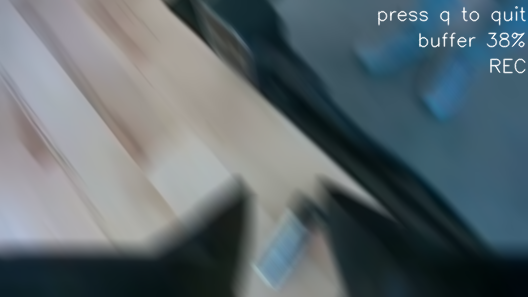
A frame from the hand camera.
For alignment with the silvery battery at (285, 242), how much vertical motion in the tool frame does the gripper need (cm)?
4.7 cm down.
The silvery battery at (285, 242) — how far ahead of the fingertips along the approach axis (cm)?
Around 3.0 cm.
